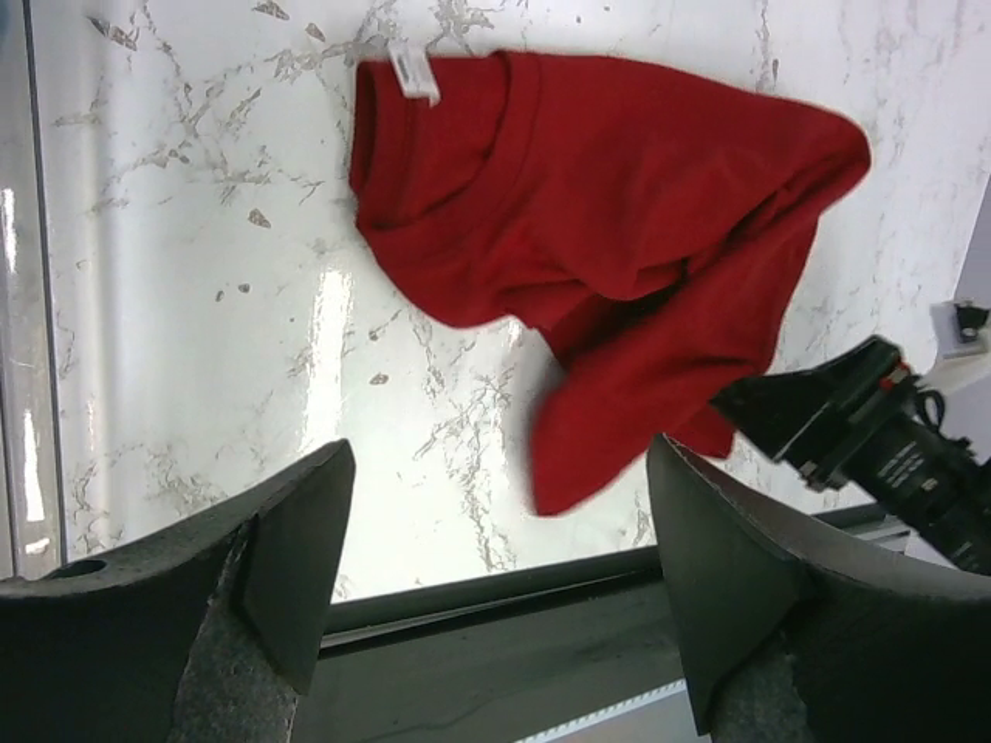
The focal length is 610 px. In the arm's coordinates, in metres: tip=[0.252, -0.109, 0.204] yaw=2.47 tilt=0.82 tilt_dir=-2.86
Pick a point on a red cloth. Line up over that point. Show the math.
Red cloth: pixel (565, 186)
Going straight down, the gripper lands at: (302, 334)
Offset right in the picture ≈ 0.137 m
Offset up in the picture ≈ 0.075 m
Picture right, in the arm's axes = (cos(yaw), sin(yaw)) = (cos(2.47), sin(2.47)) = (-0.783, 0.622)
Picture up, in the arm's axes = (-sin(yaw), cos(yaw)) = (-0.622, -0.783)
Move = offset right × picture right + offset up × picture up = 0.137 × (-0.783, 0.622) + 0.075 × (-0.622, -0.783) = (-0.154, 0.026) m
New position = tip + move = (0.252, -0.109) + (-0.154, 0.026) = (0.098, -0.083) m
Distance to move = √((-0.154)² + 0.026²) = 0.156 m
Lined up to begin with (within 0.02 m)? 0.156 ≥ 0.02, so no
